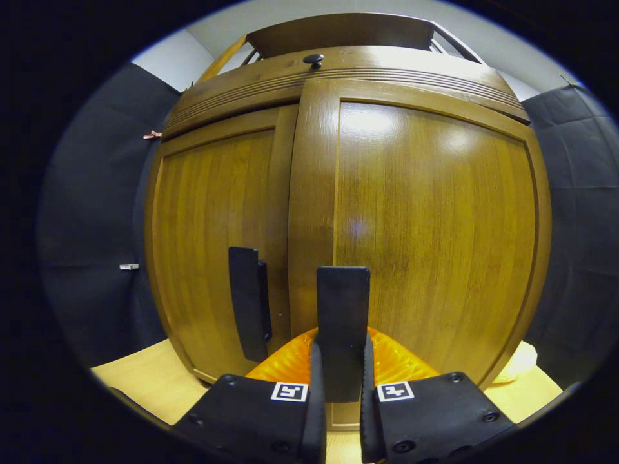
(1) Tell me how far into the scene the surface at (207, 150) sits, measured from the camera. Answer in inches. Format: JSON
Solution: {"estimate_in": 9.1}
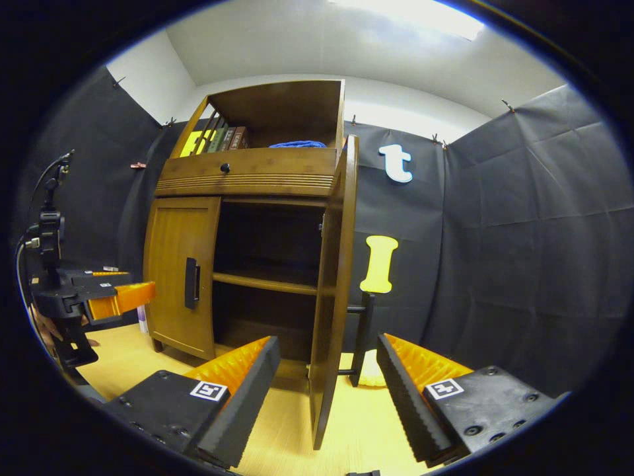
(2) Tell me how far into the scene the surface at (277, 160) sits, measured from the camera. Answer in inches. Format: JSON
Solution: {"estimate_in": 19.9}
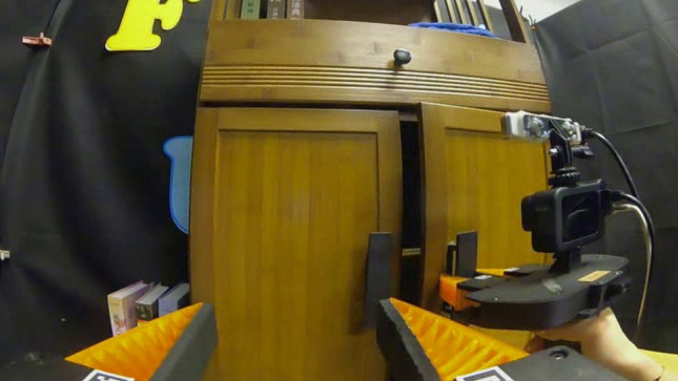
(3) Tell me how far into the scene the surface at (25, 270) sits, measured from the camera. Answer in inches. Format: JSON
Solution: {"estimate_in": 24.3}
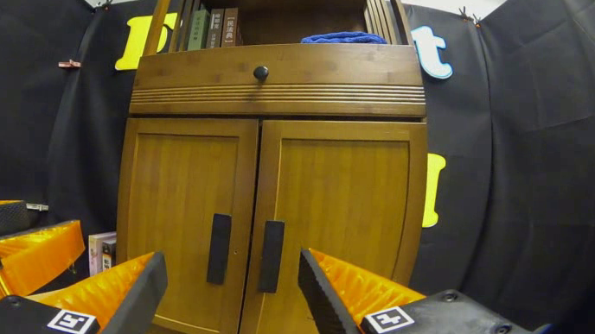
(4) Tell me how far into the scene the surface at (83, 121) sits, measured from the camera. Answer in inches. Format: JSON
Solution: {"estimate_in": 33.8}
